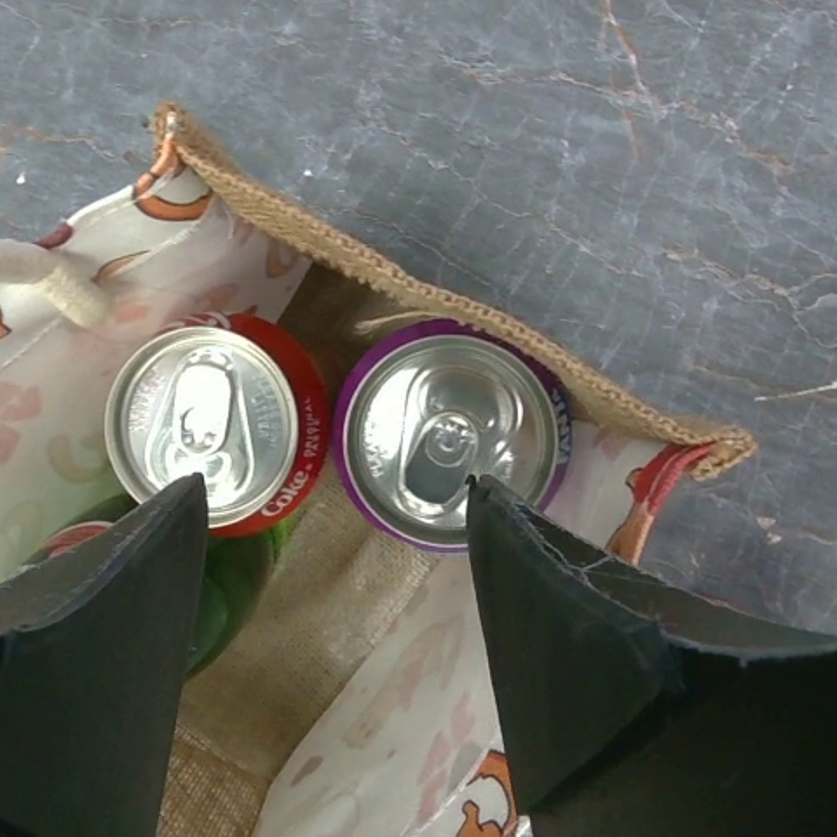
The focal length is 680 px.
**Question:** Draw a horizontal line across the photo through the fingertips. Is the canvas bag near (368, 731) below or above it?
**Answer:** below

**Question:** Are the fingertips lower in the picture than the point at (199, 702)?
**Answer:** no

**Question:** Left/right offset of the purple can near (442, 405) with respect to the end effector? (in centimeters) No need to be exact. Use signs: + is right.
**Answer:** 3

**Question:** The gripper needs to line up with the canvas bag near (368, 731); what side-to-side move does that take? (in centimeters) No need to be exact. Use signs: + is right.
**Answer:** 1

